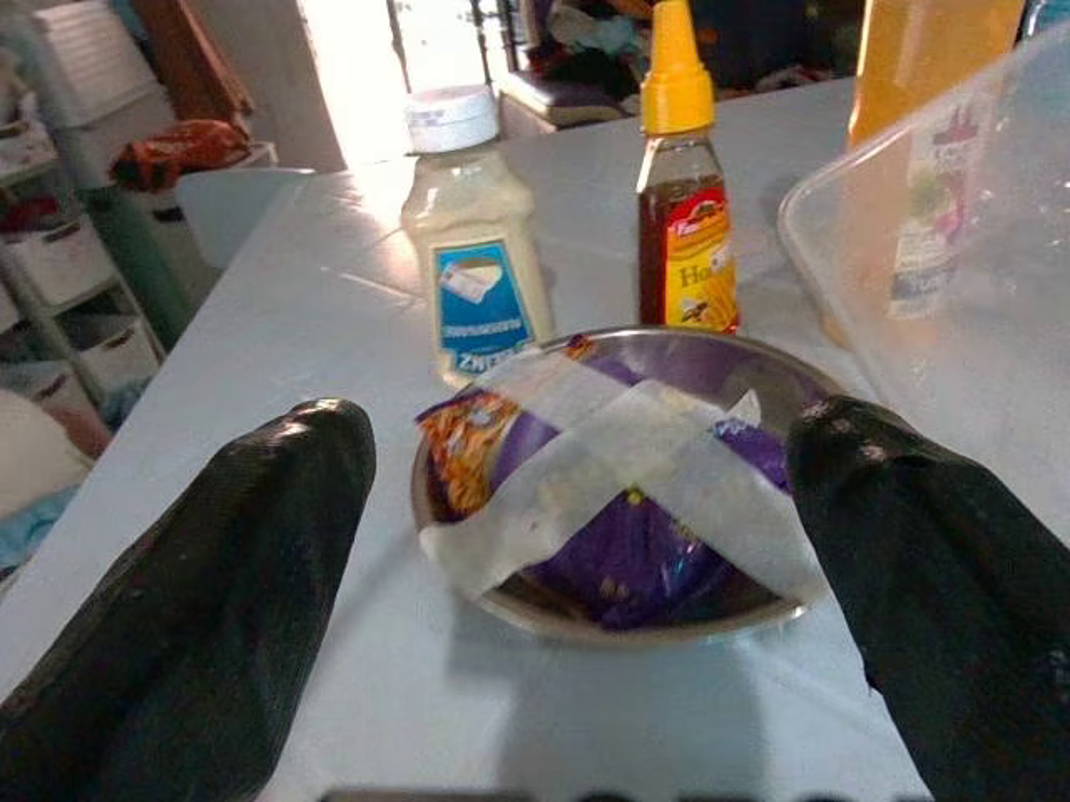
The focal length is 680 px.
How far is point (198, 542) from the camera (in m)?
0.064
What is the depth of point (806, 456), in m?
0.094
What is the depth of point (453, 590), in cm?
24.6
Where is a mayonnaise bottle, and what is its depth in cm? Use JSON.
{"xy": [465, 213], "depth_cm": 29.5}
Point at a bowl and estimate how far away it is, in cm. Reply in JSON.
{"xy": [659, 351], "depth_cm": 29.4}
